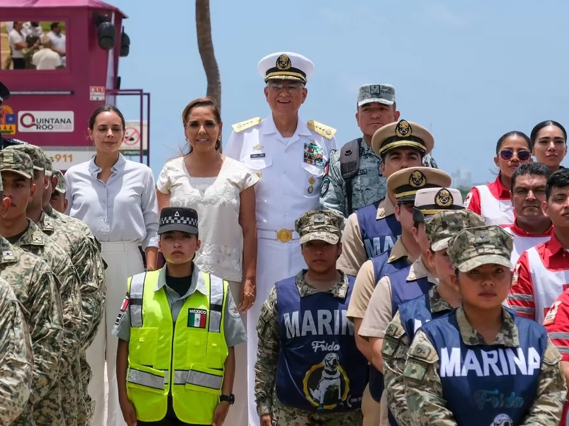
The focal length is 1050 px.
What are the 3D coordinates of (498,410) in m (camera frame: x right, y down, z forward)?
(0.80, 0.74, 4.01)

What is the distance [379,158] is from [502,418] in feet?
8.60

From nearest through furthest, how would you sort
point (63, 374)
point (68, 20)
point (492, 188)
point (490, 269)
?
point (490, 269)
point (63, 374)
point (492, 188)
point (68, 20)

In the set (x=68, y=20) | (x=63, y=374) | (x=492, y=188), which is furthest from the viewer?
(x=68, y=20)

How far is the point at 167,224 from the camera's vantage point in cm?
550

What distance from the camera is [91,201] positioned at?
6.66 meters

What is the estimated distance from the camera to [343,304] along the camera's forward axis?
5460mm

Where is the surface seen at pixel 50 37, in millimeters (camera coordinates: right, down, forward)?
(-4035, -3034, 18093)

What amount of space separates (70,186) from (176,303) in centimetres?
160

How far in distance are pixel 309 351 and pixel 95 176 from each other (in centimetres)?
213

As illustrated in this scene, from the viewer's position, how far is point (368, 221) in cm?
571

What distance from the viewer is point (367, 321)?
478cm

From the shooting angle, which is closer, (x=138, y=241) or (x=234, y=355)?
(x=234, y=355)

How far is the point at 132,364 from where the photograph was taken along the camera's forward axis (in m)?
5.47

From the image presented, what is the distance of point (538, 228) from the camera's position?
5.49 metres

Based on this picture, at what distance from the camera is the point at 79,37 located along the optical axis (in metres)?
18.1

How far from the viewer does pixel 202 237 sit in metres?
6.46

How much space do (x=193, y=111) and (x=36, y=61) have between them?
39.8 feet

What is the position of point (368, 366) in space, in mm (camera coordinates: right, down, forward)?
(429, 783, 5386)

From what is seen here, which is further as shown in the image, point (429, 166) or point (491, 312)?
point (429, 166)

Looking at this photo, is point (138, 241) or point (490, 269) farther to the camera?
point (138, 241)

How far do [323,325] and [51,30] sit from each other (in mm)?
13804

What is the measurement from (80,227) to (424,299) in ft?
6.82
